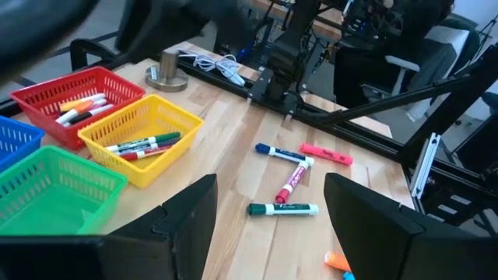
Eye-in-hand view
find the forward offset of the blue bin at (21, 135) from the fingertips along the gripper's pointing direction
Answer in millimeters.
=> Still 209 millimeters.
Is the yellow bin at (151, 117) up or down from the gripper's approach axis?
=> Shift down.
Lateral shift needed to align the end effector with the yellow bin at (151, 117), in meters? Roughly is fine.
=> About 0.19 meters left, I think.
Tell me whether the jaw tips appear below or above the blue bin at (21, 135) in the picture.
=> In the picture, the jaw tips are below the blue bin at (21, 135).
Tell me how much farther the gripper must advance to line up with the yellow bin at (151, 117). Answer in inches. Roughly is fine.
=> 14 inches along the approach axis.
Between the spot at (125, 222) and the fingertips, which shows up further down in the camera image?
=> In the camera image, the spot at (125, 222) appears further down.
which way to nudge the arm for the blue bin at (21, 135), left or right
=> Left, that's it.
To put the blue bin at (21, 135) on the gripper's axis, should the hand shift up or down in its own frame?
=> You'd move down.
